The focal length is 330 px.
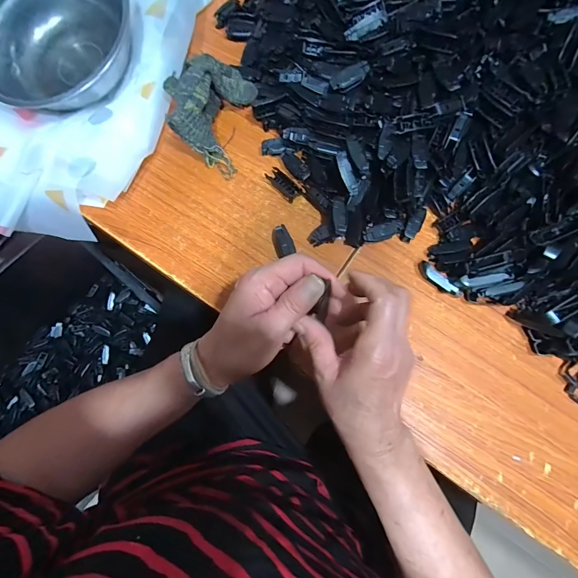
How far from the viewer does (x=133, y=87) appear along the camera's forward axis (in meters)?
0.422

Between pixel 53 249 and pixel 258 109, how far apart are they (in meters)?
0.604

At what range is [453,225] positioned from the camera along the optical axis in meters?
0.385

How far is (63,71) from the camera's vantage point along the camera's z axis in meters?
0.449

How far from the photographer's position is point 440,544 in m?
0.243

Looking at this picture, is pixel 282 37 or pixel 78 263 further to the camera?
pixel 78 263

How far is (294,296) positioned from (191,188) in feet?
0.795

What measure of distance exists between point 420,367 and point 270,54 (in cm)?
43.4

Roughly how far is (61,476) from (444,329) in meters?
0.383

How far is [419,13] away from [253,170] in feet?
0.851

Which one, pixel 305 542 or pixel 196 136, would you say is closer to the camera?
pixel 305 542

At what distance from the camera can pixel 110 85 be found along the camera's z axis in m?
0.419

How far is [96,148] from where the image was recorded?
0.419m

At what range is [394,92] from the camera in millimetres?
380

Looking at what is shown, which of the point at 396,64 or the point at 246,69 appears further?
the point at 246,69

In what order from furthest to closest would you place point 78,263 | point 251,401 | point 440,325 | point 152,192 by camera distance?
point 78,263, point 251,401, point 152,192, point 440,325

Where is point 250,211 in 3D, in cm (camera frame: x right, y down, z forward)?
(-4.7, -9.5, 40.4)

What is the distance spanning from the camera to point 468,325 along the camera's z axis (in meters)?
0.370

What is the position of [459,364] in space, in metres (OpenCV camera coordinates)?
(0.183, 0.081, 0.356)

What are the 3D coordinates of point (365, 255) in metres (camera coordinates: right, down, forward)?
(0.089, -0.039, 0.387)

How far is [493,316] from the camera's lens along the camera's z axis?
1.220 feet

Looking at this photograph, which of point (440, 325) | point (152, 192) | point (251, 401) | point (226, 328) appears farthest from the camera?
point (251, 401)
